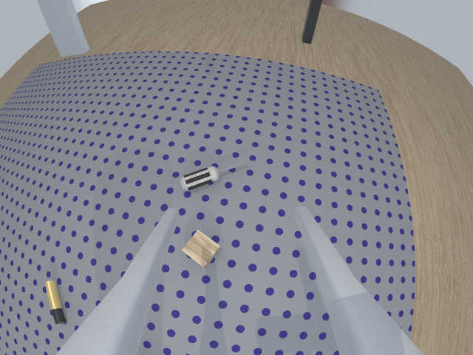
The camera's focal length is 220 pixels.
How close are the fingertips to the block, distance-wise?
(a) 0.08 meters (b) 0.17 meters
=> a
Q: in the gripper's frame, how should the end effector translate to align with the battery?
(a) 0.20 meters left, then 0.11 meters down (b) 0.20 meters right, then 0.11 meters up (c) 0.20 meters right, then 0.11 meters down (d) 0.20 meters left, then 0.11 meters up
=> a
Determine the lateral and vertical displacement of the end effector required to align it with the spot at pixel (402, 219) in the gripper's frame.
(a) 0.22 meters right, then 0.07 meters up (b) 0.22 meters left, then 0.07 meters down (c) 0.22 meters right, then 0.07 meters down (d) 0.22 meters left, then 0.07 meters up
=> c
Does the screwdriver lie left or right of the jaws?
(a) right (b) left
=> b
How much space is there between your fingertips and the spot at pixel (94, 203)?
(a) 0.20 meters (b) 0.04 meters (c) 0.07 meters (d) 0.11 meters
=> a
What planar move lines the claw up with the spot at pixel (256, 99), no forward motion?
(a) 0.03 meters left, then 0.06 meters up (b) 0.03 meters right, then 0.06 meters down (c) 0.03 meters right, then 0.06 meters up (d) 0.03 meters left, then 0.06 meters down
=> c
